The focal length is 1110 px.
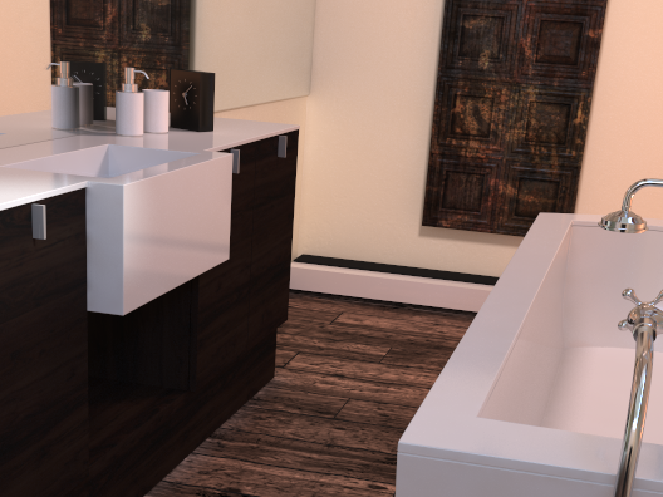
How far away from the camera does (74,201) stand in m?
2.20

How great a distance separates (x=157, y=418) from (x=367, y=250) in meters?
2.37

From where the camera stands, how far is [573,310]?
3354 millimetres

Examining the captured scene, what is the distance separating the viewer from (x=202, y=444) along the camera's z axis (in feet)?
10.3

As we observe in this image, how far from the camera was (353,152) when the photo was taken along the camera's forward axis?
4986 mm

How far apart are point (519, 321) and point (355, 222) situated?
2.93m

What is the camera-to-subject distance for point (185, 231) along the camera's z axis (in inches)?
101

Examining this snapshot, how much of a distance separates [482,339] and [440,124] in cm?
288

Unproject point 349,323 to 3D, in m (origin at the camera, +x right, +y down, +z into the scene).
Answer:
(0.07, 0.30, 4.52)

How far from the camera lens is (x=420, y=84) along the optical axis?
4.85 metres

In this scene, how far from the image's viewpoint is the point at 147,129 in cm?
312

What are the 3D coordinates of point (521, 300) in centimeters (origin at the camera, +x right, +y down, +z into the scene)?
(40, 11, 232)

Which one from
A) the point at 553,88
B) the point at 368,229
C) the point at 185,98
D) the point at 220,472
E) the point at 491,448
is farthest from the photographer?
the point at 368,229

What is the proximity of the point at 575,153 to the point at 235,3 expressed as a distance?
1.58 m

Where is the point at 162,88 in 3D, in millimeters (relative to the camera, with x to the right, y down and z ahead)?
(-507, -477, 3451)

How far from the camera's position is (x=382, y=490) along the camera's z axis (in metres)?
2.91

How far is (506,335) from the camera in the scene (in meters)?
2.04

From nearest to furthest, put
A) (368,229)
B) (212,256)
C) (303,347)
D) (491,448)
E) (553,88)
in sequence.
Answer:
(491,448) → (212,256) → (303,347) → (553,88) → (368,229)

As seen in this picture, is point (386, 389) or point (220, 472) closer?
point (220, 472)

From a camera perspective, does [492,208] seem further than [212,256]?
Yes

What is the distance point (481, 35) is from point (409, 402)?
177 cm

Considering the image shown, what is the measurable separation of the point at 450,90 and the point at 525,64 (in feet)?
1.08

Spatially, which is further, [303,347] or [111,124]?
[303,347]
